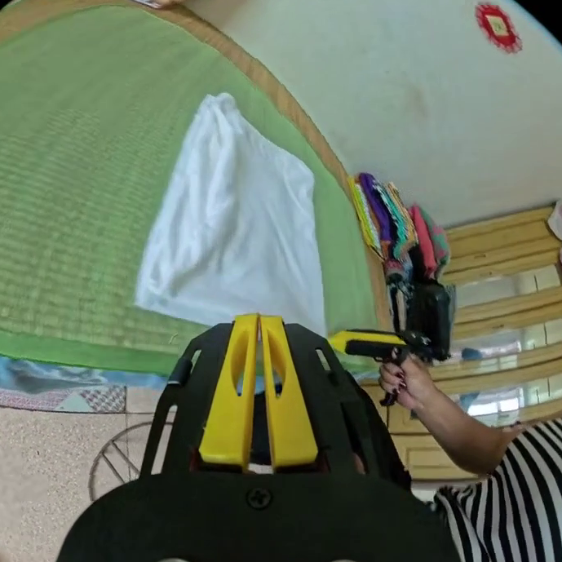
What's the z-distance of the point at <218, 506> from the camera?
Somewhere near 3.4 centimeters.

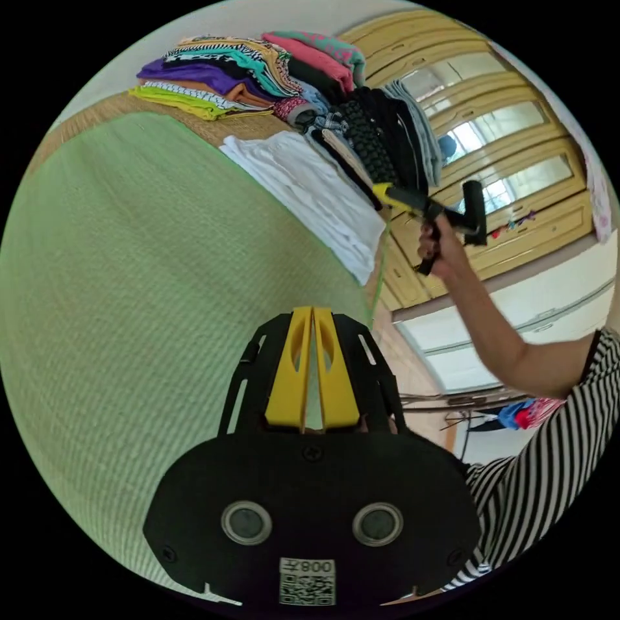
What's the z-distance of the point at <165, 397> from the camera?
Somewhere near 12.1 centimeters.

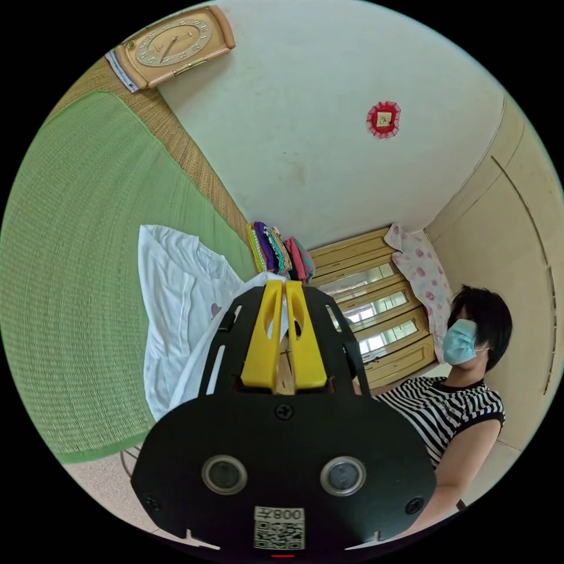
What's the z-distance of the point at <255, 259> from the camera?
Somewhere near 122.1 centimeters.

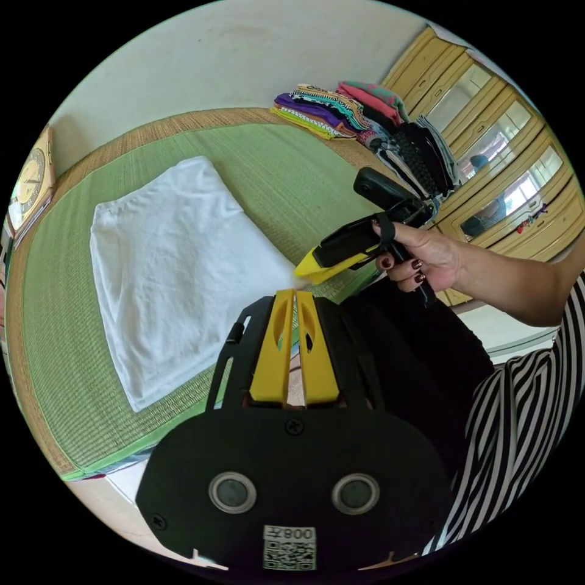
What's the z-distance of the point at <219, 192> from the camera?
Somewhere near 28.4 centimeters.

